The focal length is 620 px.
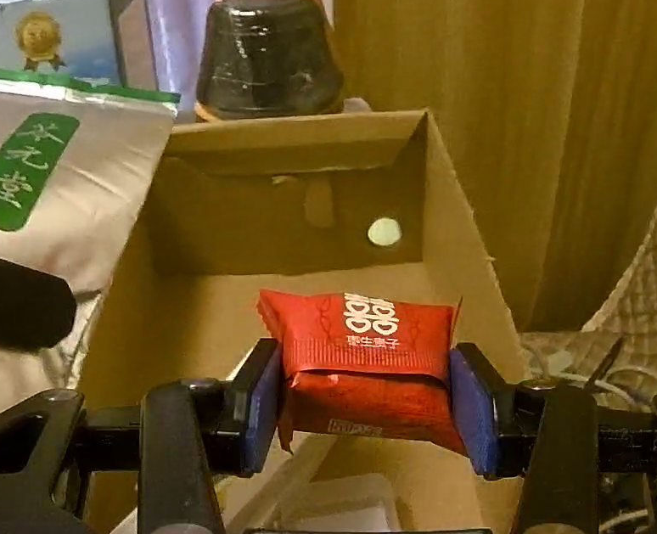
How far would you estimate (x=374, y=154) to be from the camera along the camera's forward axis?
1.383 ft

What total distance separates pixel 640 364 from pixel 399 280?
1.654ft

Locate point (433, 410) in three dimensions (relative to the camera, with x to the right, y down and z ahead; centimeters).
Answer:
(2.2, 3.1, 13.5)

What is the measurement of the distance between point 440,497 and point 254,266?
0.229m

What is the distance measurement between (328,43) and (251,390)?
45.3cm

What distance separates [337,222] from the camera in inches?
17.98

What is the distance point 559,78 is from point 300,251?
46.2 cm

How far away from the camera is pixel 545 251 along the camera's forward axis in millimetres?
913

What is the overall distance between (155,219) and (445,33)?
0.423 m

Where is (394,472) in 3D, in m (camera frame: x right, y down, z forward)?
(0.036, 0.118, 0.349)

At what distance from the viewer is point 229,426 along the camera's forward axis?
0.103 meters

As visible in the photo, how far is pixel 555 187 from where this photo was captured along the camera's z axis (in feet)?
2.750

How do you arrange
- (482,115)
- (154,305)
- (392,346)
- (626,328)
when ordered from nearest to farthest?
(392,346) → (154,305) → (482,115) → (626,328)

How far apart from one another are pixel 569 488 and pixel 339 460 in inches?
11.92

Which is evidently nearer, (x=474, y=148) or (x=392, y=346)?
(x=392, y=346)

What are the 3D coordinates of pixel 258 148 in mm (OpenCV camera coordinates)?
(-47, -78, 417)

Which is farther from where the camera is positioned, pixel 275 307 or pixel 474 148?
pixel 474 148

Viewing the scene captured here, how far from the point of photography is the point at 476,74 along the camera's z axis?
725 mm

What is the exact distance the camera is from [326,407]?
13.5cm

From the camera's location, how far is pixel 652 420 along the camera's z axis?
8.5cm

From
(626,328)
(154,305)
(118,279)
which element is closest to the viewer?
(118,279)

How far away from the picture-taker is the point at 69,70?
51.8 cm

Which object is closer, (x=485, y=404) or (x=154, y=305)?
(x=485, y=404)
